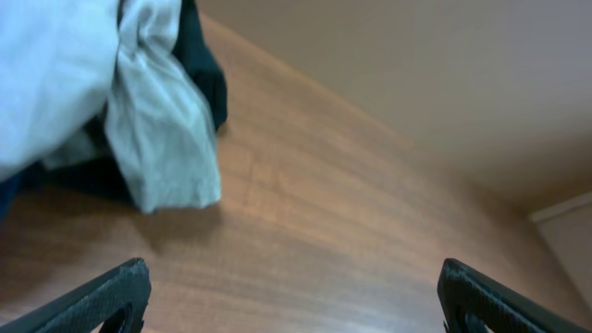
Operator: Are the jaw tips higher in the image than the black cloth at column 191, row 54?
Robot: no
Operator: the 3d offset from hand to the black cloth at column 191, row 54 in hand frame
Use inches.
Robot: 4.2 inches left; 1.6 inches up; 9.9 inches forward
